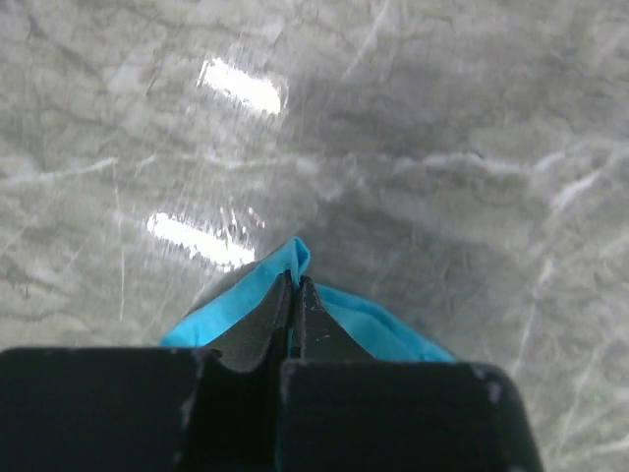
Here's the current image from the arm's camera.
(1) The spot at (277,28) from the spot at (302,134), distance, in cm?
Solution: 3.6 centimeters.
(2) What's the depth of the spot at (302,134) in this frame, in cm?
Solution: 14.0 centimeters.
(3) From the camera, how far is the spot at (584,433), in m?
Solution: 0.179 meters.
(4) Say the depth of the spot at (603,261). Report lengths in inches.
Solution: 6.0 inches.
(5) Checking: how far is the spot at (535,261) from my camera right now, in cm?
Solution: 15.4 centimeters.
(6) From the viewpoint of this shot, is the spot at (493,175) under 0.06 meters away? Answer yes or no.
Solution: No.
